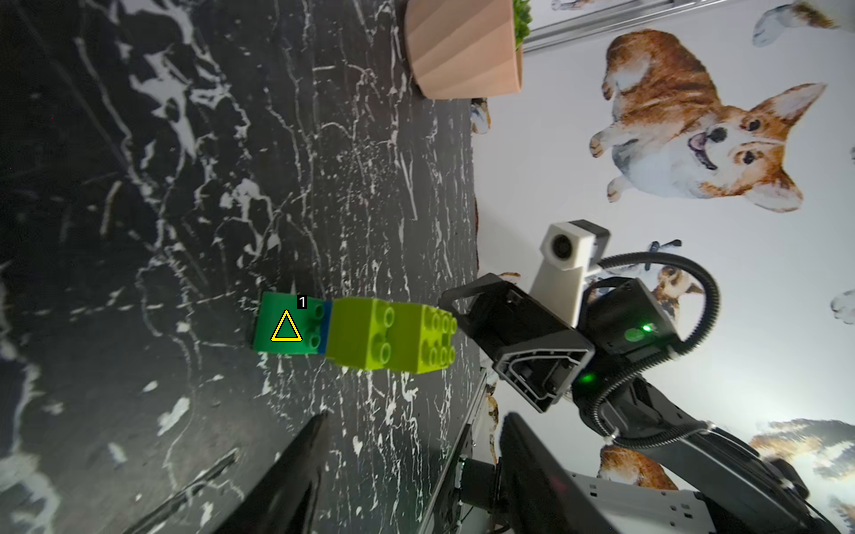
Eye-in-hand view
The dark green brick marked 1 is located 10.6cm from the end effector's fingertips.
